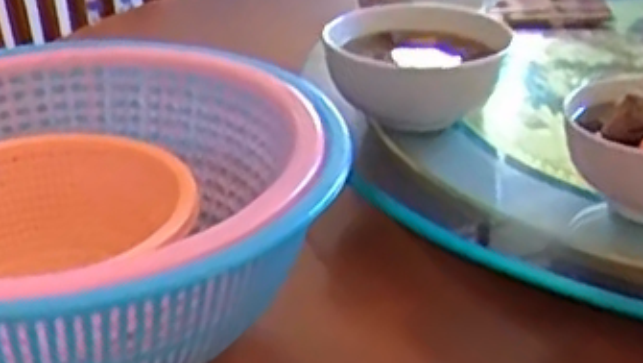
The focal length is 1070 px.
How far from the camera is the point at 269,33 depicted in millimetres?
1303

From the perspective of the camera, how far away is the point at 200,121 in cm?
65.8

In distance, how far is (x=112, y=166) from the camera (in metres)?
0.608

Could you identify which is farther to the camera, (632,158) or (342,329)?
(342,329)

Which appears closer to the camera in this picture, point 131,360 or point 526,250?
point 131,360

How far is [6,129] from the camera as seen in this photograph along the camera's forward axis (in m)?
0.669

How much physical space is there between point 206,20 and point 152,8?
9.5 centimetres

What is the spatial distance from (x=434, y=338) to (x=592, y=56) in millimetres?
314

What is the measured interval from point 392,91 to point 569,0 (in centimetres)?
28.8

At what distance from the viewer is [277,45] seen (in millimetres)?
1307

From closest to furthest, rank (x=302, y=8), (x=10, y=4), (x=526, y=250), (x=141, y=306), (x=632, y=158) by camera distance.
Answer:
(x=141, y=306), (x=632, y=158), (x=526, y=250), (x=302, y=8), (x=10, y=4)

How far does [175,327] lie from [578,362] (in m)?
0.256

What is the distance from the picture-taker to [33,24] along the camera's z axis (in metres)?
1.399

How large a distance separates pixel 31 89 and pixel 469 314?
0.996 feet

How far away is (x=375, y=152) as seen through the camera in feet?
2.410

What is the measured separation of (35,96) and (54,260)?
107mm

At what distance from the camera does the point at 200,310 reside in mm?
474

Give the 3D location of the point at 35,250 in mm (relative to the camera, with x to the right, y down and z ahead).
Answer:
(-170, 41, 639)

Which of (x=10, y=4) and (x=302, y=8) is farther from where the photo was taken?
(x=10, y=4)

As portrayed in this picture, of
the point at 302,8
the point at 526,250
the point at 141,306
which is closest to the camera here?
the point at 141,306

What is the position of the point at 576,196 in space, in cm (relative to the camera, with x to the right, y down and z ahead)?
(15.5, 0.9, 65.2)

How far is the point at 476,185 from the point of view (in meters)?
0.746

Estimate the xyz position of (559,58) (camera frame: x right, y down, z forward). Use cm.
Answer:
(19.4, -10.0, 87.7)
